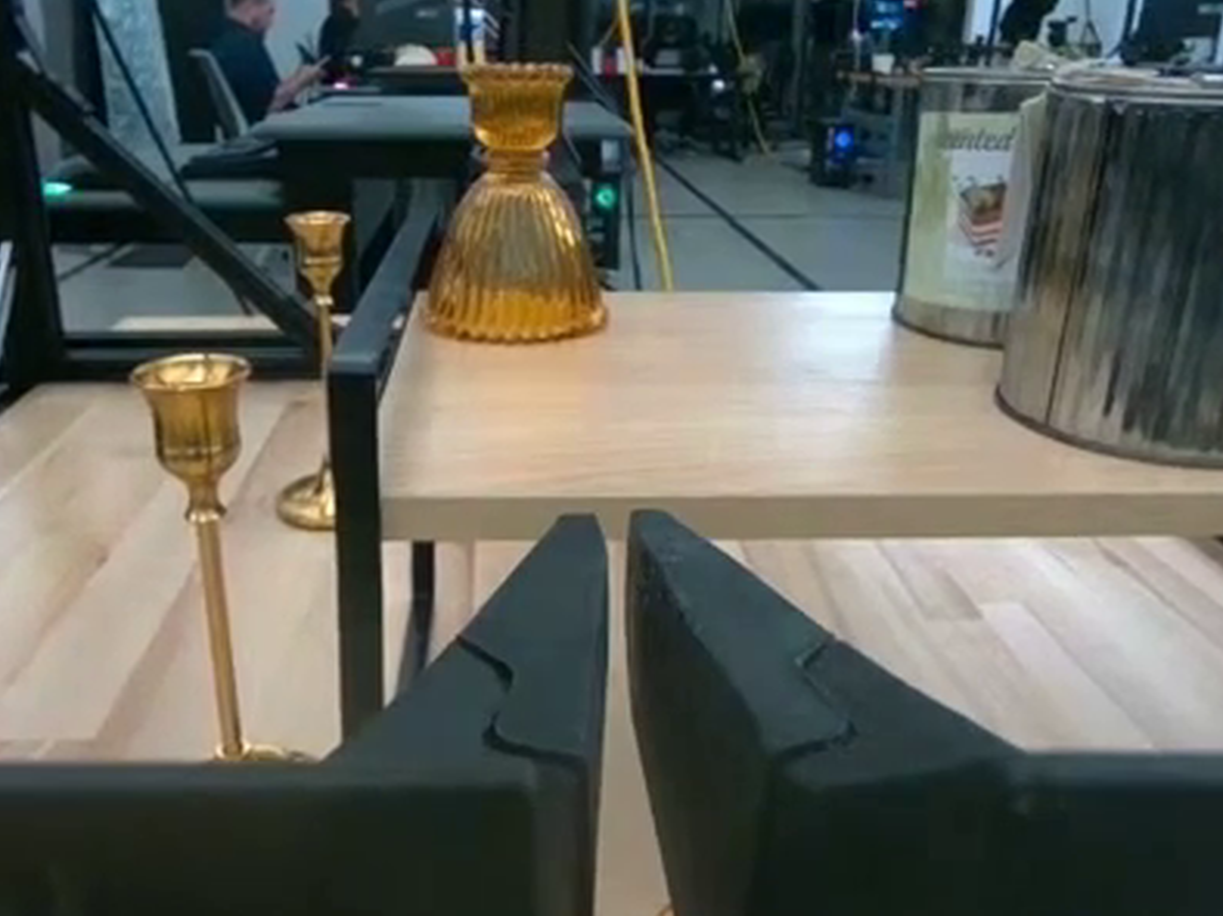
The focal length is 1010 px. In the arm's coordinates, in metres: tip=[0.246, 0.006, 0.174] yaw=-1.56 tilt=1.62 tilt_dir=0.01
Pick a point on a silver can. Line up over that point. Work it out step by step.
Silver can: at (1209, 172)
Going straight down, the gripper lands: below the image
Offset right in the image ≈ 0.148 m
Offset up in the image ≈ 0.138 m
Image right, in the arm's axes = (cos(yaw), sin(yaw)) = (cos(-1.56), sin(-1.56)) = (0.011, -1.000)
Image up, in the arm's axes = (-sin(yaw), cos(yaw)) = (1.000, 0.011)
Move = offset right × image right + offset up × image up = 0.148 × (0.011, -1.000) + 0.138 × (1.000, 0.011) = (0.140, -0.146) m
New position = tip + move = (0.246, 0.006) + (0.140, -0.146) = (0.386, -0.140) m
Distance to move = √(0.140² + (-0.146)²) = 0.202 m
Lined up to begin with (within 0.02 m)? 0.202 ≥ 0.02, so no
